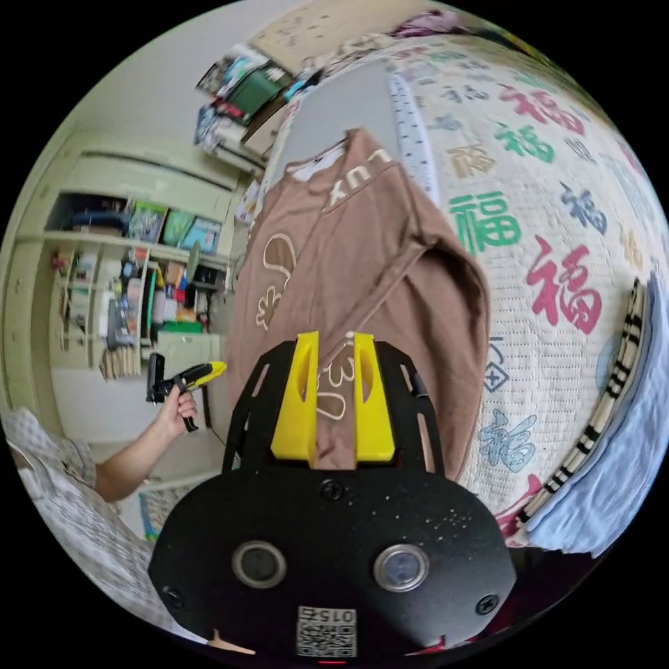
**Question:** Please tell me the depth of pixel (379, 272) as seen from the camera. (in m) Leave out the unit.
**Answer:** 0.325

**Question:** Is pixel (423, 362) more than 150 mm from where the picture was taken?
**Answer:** Yes.

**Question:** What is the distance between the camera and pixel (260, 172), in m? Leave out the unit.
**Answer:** 1.639

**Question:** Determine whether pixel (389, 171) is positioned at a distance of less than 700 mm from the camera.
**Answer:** Yes.

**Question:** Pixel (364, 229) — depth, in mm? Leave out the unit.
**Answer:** 346

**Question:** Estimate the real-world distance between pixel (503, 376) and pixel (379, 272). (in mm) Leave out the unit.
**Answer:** 260

